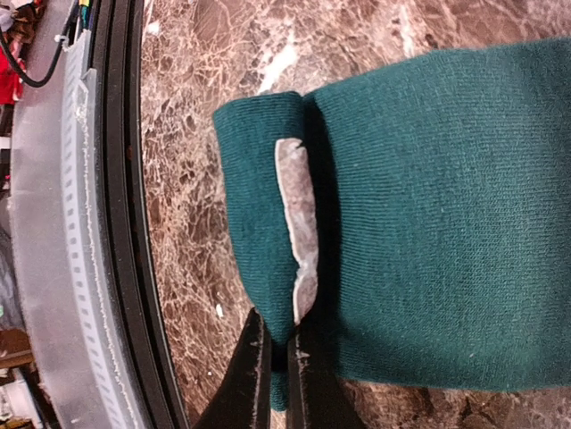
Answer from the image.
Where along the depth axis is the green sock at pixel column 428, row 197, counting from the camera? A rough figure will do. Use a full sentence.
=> From where the picture was taken, the green sock at pixel column 428, row 197 is about 0.06 meters away.
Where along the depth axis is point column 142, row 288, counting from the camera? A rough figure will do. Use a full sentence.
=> From where the picture was taken, point column 142, row 288 is about 0.15 meters away.
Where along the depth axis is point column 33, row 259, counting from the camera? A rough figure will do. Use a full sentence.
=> From where the picture was taken, point column 33, row 259 is about 0.30 meters away.
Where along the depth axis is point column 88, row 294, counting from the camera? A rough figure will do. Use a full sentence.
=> From where the picture was taken, point column 88, row 294 is about 0.18 meters away.
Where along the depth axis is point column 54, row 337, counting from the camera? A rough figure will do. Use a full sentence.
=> From where the picture was taken, point column 54, row 337 is about 0.27 meters away.
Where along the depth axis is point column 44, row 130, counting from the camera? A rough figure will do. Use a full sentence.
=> From where the picture was taken, point column 44, row 130 is about 0.25 meters away.
